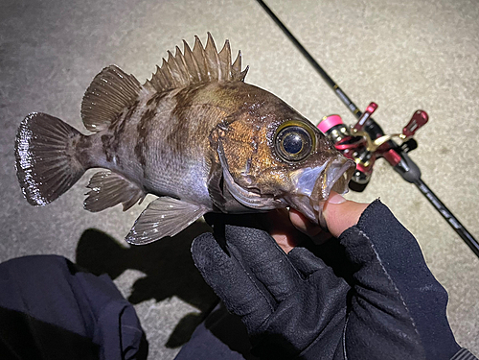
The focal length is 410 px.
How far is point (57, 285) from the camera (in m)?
0.313
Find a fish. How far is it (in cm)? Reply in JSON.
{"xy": [182, 145], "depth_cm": 23.5}
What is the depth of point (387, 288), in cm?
21.6
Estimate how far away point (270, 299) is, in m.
0.270
